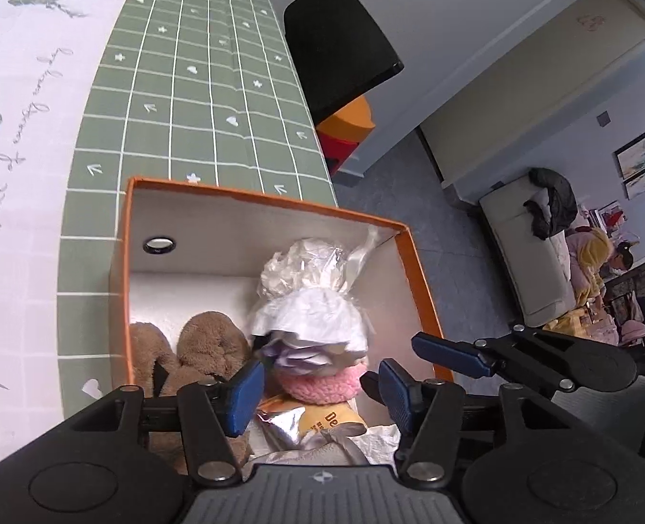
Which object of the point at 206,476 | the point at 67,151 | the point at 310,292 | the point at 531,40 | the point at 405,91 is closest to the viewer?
the point at 206,476

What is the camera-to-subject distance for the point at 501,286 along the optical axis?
2.36 metres

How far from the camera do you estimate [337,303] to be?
239 millimetres

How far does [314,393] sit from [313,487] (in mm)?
199

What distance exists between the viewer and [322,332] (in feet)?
0.70

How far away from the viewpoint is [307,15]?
0.63 metres

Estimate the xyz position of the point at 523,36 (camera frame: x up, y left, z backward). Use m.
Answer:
(0.871, -0.758, -0.992)

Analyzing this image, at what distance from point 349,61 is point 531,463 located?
59.6cm

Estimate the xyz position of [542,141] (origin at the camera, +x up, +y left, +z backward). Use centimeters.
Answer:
(78.9, -139.6, -187.1)

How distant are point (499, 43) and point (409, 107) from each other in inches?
18.64

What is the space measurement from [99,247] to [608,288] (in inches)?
167.73

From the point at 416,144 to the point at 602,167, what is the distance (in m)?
1.67

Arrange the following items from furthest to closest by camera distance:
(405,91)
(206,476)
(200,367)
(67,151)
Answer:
(405,91) → (67,151) → (200,367) → (206,476)

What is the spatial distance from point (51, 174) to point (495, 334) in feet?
7.55

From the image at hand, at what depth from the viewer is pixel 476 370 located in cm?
18.3

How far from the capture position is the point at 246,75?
451mm

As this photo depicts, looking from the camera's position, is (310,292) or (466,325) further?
(466,325)

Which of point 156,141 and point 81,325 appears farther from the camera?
point 156,141

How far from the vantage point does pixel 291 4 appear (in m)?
0.68

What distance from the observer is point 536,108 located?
186.4 cm

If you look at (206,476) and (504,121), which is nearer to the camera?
(206,476)

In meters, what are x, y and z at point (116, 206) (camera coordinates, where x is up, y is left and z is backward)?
(0.050, 0.176, -0.267)

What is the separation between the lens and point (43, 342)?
0.19m
